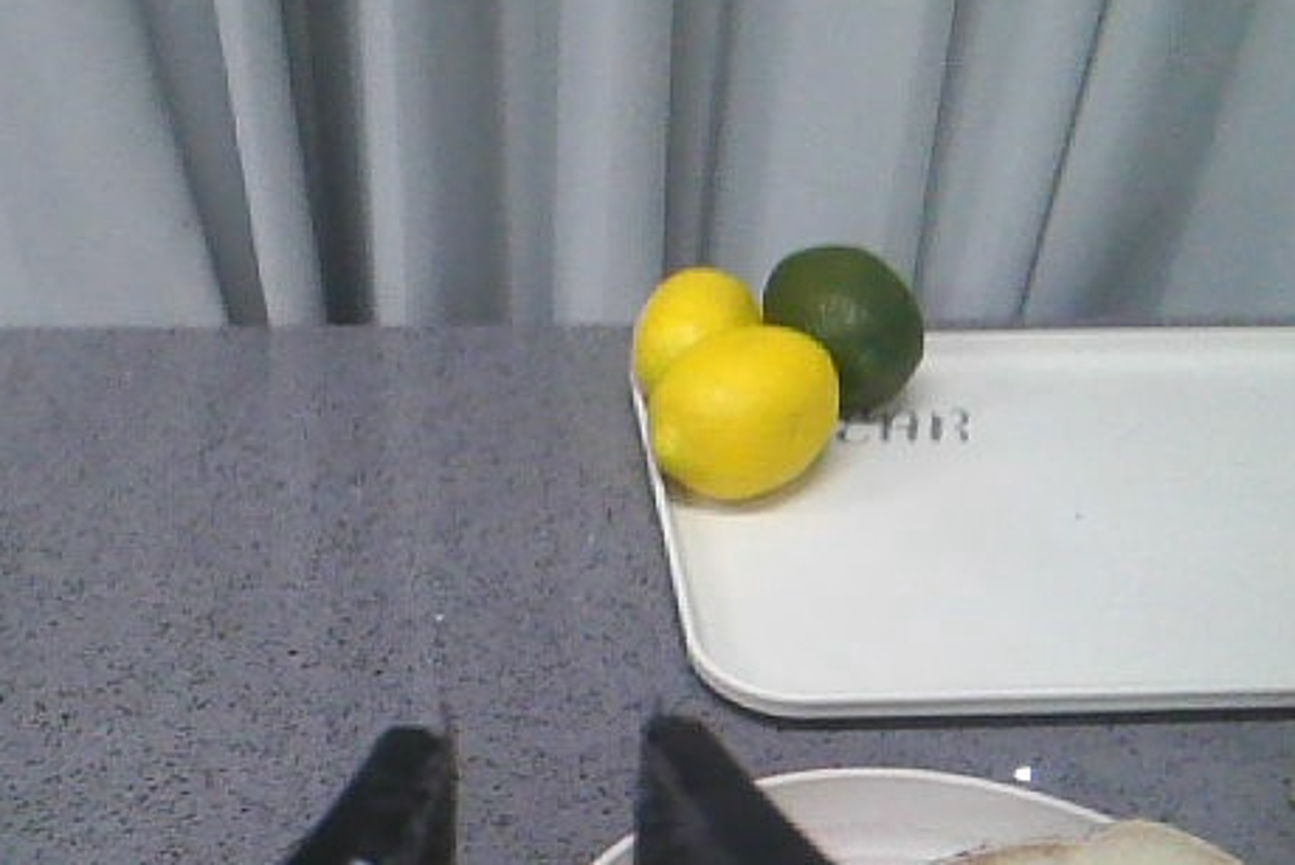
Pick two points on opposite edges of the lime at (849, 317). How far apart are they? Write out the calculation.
Actual size ≈ 7.3 cm
Edge pixels: (795, 254), (905, 382)
Apparent size = √((905 − 795)² + (382 − 254)²) = 169 px
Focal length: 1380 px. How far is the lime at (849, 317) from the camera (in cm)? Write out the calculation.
Distance from the camera = focal length × actual size / apparent size = 1380 × 7.3 / 169 = 59.6 cm
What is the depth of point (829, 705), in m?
0.421
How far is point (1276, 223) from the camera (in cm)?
72.4
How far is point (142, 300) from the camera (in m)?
0.697
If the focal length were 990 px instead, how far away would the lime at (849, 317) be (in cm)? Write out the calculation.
Distance from the camera = focal length × actual size / apparent size = 990 × 7.3 / 169 = 42.8 cm
